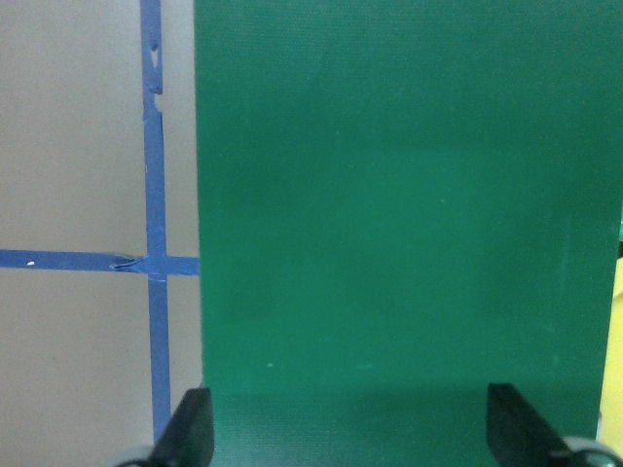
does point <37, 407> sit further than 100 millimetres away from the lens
Yes
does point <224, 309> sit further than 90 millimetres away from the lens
Yes
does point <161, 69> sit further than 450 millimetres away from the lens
No
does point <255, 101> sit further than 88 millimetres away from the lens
Yes
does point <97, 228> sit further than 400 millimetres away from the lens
No
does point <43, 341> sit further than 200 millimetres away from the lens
Yes
